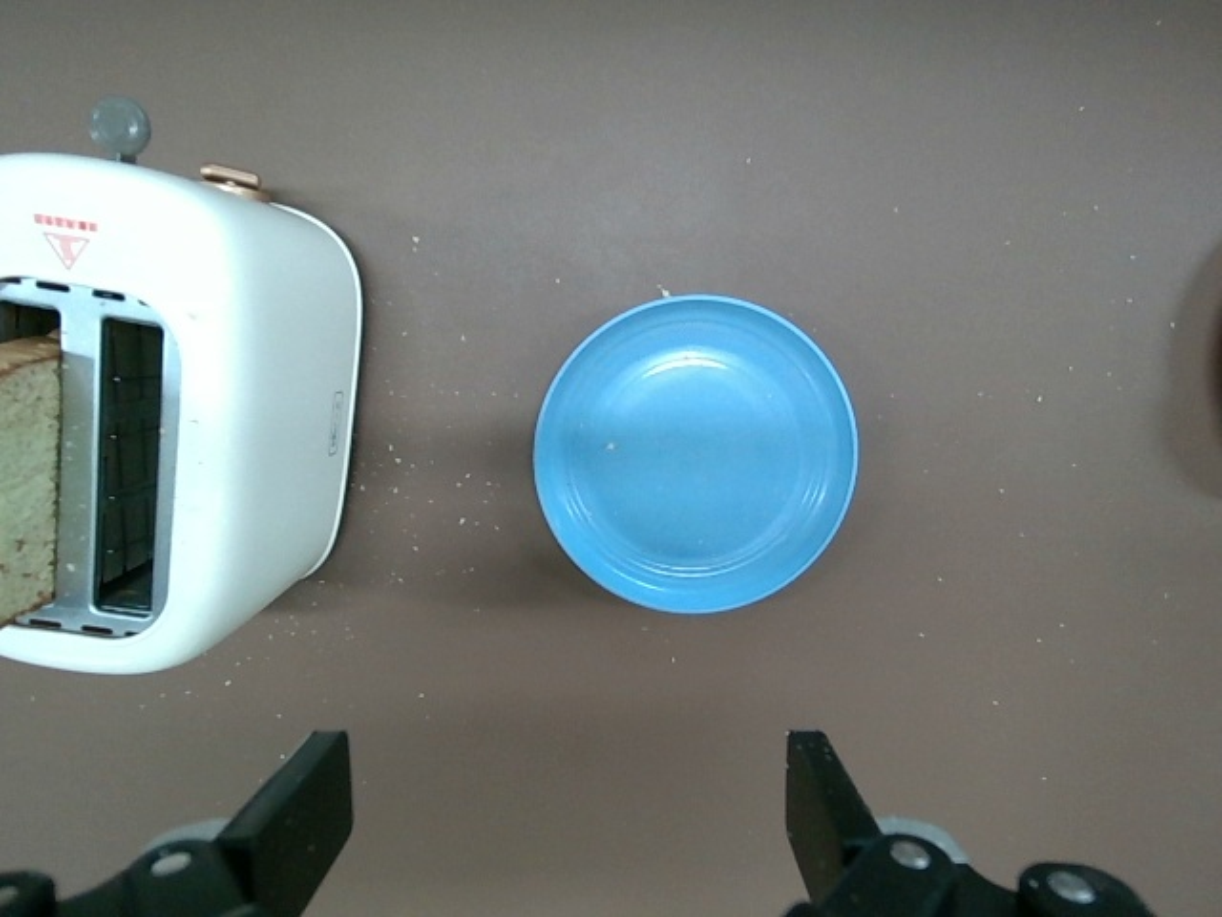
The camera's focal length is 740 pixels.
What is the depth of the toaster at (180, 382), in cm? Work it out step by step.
True size: about 20.9 cm
Edge pixels: (180, 176), (180, 661)
Size in the image = 661 - 176 = 485 px
Distance from the camera = focal length * true size / size in the image = 740 * 20.9 / 485 = 31.9 cm
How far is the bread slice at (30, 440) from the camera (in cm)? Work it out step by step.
True size: about 11.3 cm
Edge pixels: (30, 339), (30, 610)
Size in the image = 610 - 339 = 271 px
Distance from the camera = focal length * true size / size in the image = 740 * 11.3 / 271 = 30.9 cm
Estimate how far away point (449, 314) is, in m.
0.458
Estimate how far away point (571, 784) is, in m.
0.525
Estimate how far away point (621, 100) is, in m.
0.437
